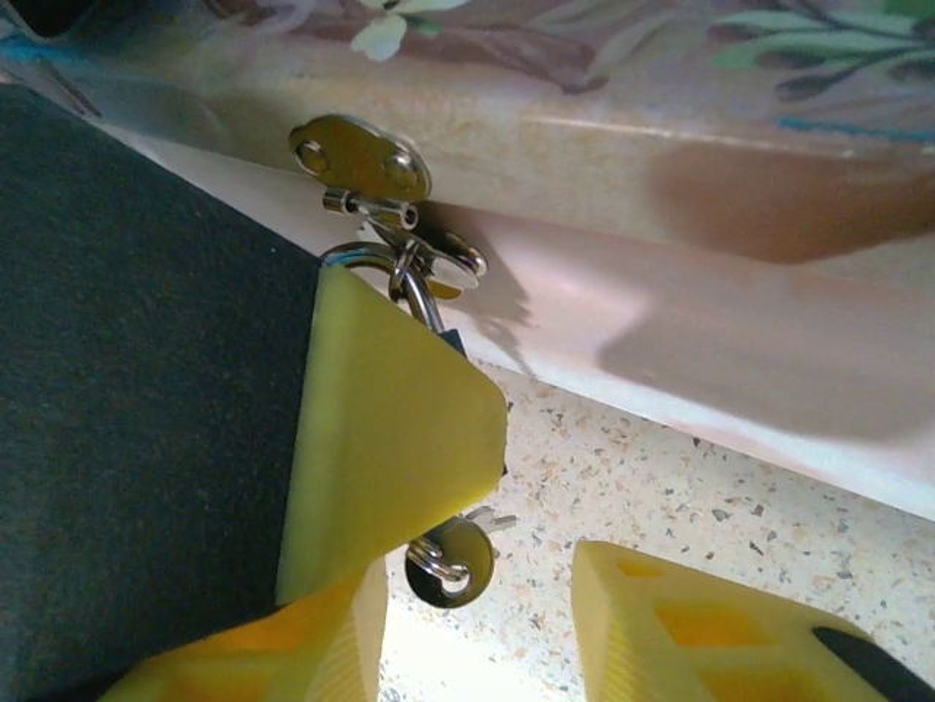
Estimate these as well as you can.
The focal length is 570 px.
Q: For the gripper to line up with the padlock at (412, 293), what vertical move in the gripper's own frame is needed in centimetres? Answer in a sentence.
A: Nudge it 3.7 cm up.
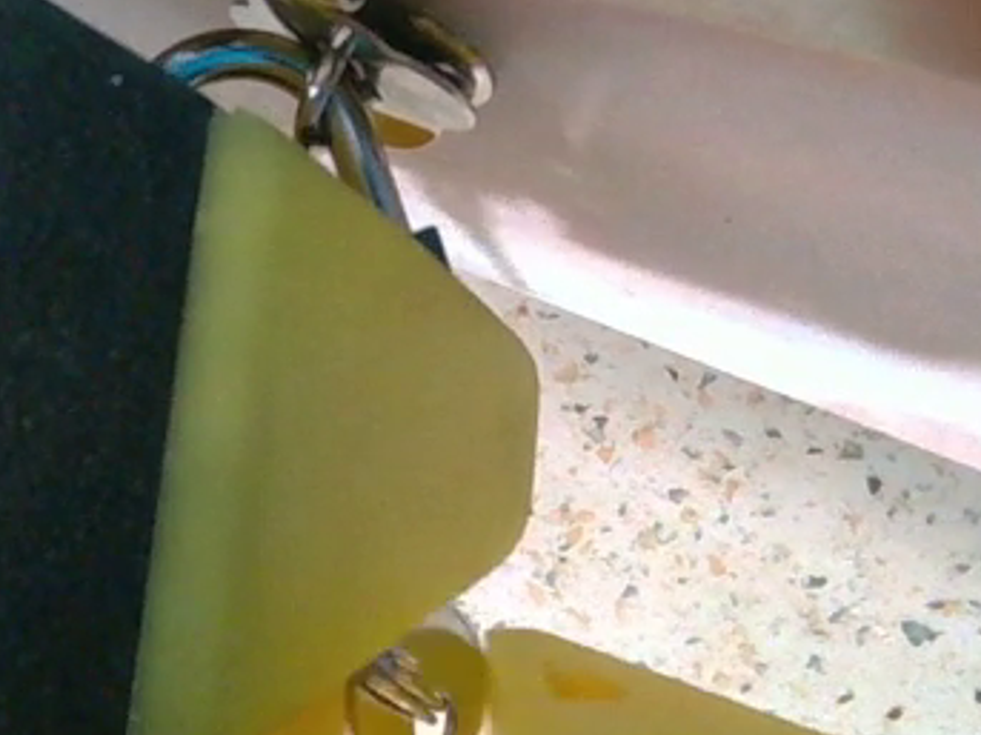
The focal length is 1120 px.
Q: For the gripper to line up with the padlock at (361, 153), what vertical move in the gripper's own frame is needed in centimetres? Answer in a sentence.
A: Nudge it 3.8 cm up.
